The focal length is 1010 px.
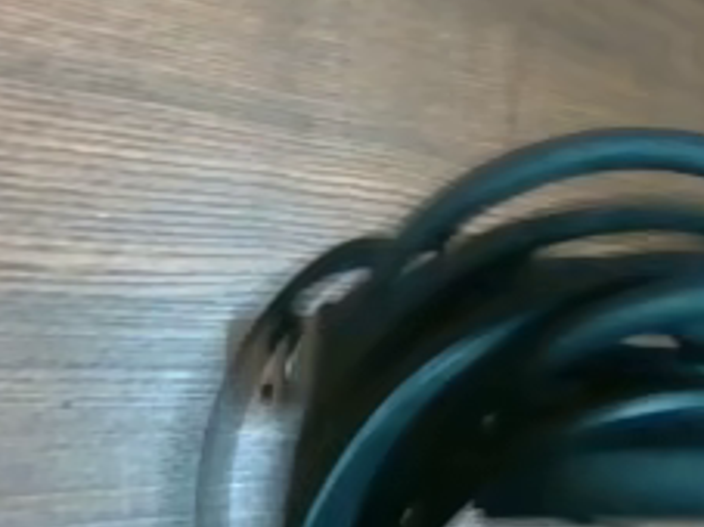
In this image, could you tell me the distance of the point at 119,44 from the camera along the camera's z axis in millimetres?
264

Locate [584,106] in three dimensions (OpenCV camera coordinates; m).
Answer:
(0.091, -0.061, 0.398)

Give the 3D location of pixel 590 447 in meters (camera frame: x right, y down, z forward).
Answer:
(0.026, 0.020, 0.108)

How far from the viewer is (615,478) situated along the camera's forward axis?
0.107m

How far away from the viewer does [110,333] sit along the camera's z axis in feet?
0.847

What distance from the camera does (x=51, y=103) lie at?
250mm

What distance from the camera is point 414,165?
1.096 feet

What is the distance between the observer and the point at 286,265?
0.973 feet

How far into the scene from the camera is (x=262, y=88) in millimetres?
294

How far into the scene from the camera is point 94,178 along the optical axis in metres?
0.258

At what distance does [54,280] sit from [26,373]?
24 millimetres

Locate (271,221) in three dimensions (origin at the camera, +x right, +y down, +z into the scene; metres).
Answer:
(-0.024, -0.012, 0.294)

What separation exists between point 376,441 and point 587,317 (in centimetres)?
2.7

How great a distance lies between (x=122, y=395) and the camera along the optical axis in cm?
25.9

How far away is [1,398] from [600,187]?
0.255 metres

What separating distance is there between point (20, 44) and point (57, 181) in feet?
0.111
